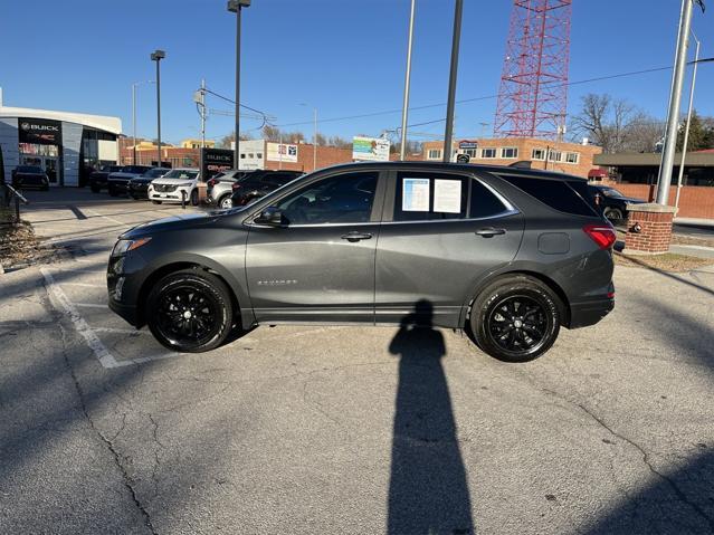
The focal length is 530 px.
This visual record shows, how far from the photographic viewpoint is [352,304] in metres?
4.74

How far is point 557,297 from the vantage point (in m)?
4.87

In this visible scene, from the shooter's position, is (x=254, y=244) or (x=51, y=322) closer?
(x=254, y=244)

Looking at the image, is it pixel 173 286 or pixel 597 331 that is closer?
pixel 173 286

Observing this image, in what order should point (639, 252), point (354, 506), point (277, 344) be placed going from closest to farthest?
point (354, 506) < point (277, 344) < point (639, 252)

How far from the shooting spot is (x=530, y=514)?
274cm

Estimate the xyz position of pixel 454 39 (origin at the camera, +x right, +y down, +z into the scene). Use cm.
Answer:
(201, -470, 1087)

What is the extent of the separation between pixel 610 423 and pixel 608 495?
37.8 inches

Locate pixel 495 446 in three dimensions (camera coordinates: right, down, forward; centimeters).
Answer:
(90, 116, 340)

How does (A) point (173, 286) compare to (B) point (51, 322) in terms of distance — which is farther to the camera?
(B) point (51, 322)

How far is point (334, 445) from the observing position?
3371 mm

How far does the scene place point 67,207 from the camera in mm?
20966

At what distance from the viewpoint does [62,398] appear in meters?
3.96

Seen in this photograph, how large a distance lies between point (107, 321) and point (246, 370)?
7.63ft

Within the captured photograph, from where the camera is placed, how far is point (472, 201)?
4882 millimetres

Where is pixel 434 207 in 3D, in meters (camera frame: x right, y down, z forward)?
(0.71, -0.56, 4.85)

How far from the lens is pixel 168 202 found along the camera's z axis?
23103mm

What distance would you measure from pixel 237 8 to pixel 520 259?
22239mm

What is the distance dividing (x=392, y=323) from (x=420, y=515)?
225 centimetres

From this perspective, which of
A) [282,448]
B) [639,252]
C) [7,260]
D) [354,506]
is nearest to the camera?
[354,506]

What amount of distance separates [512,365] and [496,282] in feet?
2.62

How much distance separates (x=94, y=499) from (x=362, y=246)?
277 centimetres

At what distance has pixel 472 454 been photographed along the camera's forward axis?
3.30 m
